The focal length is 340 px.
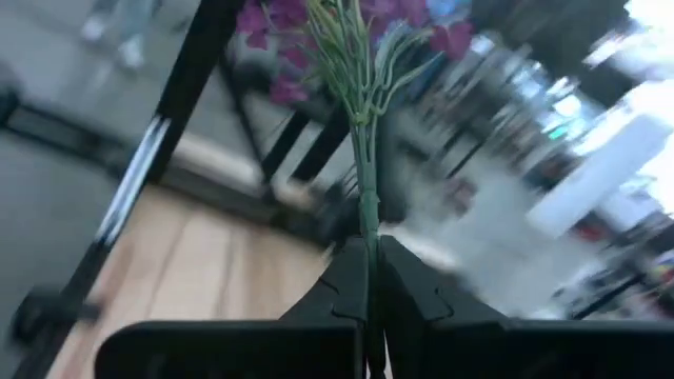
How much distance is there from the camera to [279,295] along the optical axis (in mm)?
478

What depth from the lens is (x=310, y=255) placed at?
583 mm

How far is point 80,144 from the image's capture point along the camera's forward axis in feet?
1.47

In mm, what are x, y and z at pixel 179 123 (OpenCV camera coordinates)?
(-206, -88, 443)

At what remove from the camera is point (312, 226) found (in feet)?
2.02

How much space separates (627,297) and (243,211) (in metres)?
3.71

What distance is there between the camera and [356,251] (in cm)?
9.4

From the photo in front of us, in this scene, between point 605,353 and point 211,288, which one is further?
point 211,288

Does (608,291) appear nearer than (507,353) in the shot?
No

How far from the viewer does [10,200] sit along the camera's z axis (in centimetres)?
35.9

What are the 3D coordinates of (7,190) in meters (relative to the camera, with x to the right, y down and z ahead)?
(-0.357, -0.002, 0.367)

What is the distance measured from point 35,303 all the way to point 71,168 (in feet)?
0.66

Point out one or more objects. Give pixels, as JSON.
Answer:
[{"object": "blossoms", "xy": [276, 25]}]

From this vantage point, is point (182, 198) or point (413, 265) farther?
point (182, 198)

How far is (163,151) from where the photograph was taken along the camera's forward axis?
46.4 cm

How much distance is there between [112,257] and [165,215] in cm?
9.9

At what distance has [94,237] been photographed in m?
0.38

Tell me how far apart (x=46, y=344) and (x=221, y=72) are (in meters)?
0.32
